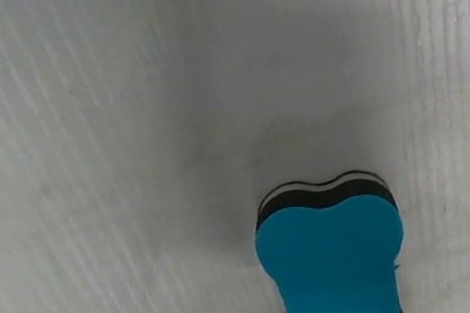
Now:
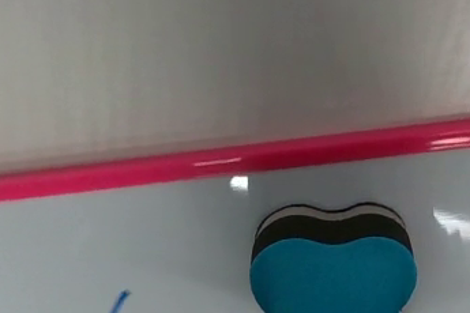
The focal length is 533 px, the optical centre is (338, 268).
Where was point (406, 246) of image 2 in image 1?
moved
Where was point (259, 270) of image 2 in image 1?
moved
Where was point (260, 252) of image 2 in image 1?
moved
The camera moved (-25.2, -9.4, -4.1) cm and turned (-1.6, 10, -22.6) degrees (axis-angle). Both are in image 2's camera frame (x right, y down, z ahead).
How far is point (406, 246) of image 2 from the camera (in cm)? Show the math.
Same point in image 1: it moved, so can't triangulate
Depth ≈ 13.1 cm
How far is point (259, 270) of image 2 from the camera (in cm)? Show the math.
Same point in image 1: it moved, so can't triangulate
Depth ≈ 13.1 cm
